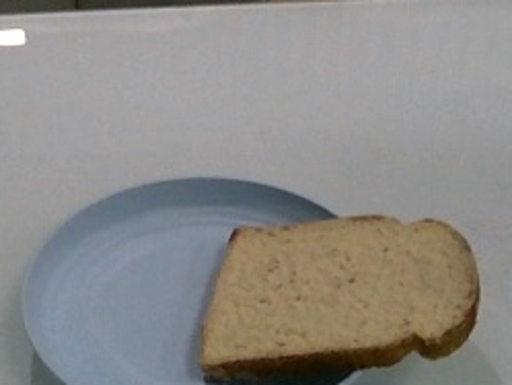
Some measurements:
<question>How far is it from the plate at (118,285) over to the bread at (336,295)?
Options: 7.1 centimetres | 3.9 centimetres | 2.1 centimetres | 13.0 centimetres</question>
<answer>13.0 centimetres</answer>
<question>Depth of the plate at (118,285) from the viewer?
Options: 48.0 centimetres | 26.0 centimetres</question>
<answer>48.0 centimetres</answer>
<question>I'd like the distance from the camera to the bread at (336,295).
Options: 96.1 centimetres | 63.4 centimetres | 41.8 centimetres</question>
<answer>41.8 centimetres</answer>
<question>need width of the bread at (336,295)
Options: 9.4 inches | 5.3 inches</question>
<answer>5.3 inches</answer>
